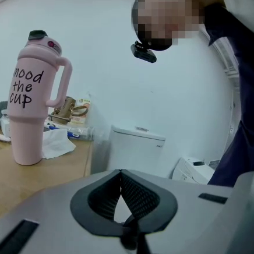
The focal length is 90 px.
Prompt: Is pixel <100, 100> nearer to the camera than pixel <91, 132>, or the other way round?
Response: Pixel <91, 132>

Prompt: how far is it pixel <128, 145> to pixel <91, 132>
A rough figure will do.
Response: 22 cm

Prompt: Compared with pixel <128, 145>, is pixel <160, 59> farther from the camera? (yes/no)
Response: Yes

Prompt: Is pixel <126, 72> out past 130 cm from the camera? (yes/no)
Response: No

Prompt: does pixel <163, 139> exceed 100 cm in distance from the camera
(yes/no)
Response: No

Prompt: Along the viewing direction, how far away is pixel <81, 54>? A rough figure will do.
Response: 47 cm

